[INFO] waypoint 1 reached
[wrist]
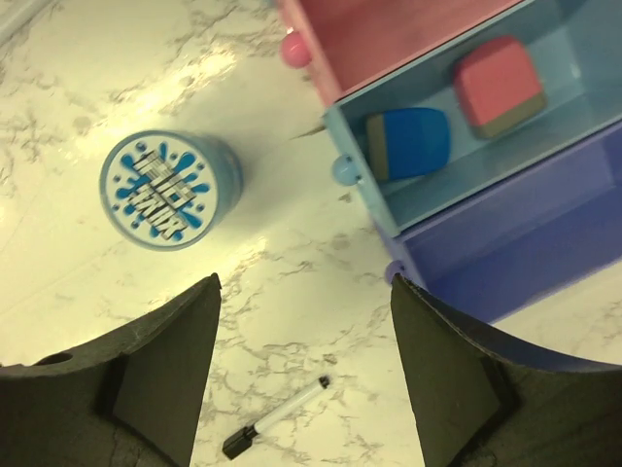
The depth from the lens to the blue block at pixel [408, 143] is 237 millimetres.
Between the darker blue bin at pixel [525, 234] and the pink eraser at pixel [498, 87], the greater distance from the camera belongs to the darker blue bin.
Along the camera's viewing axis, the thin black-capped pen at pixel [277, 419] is 310 millimetres out.
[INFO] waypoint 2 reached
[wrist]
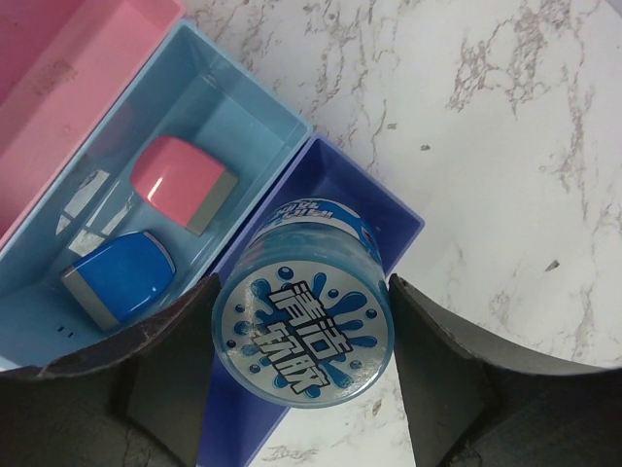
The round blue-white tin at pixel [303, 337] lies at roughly 127 millimetres from the camera.
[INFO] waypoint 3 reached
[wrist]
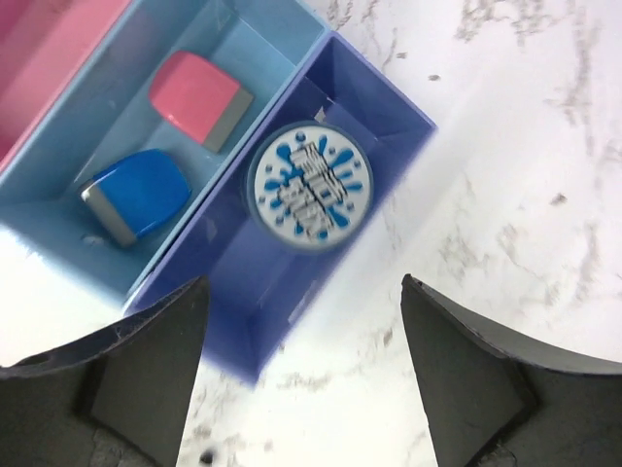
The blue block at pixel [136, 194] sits 218 millimetres from the camera.
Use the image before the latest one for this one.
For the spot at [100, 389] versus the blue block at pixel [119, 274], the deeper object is the blue block at pixel [119, 274].
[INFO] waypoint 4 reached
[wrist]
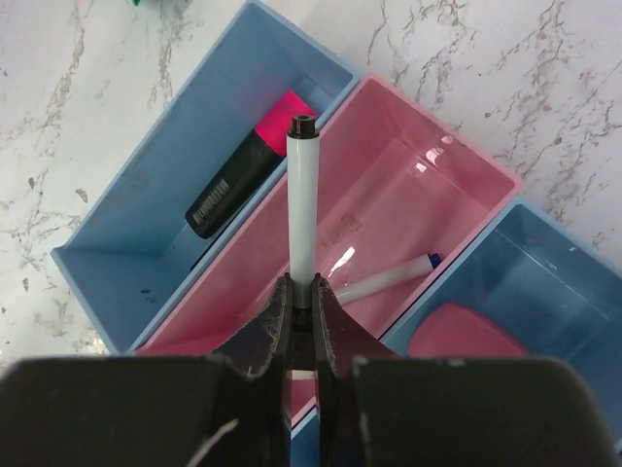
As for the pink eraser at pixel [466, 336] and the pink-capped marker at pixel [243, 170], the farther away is the pink-capped marker.
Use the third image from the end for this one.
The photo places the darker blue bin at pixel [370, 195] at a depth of 209 millimetres.
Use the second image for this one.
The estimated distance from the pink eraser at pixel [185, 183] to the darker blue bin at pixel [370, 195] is 104 millimetres.
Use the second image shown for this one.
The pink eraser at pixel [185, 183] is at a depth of 214 millimetres.
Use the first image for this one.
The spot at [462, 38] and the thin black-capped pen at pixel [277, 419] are 295 millimetres apart.
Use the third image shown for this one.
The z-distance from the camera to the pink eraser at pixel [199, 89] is 217 millimetres.
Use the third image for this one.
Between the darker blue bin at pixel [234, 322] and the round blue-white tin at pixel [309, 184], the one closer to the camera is the round blue-white tin.
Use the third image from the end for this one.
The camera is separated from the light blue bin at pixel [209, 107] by 232 millimetres.
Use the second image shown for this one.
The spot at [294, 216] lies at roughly 146 millimetres from the camera.
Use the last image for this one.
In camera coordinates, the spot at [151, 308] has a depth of 215 millimetres.
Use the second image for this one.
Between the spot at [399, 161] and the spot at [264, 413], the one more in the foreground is the spot at [264, 413].
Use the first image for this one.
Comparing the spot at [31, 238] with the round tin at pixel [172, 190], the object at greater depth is the spot at [31, 238].
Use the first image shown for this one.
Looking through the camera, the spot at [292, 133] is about 260 millimetres away.
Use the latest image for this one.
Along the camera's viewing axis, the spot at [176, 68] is 279 millimetres out.
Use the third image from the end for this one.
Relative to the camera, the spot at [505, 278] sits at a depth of 289 millimetres.
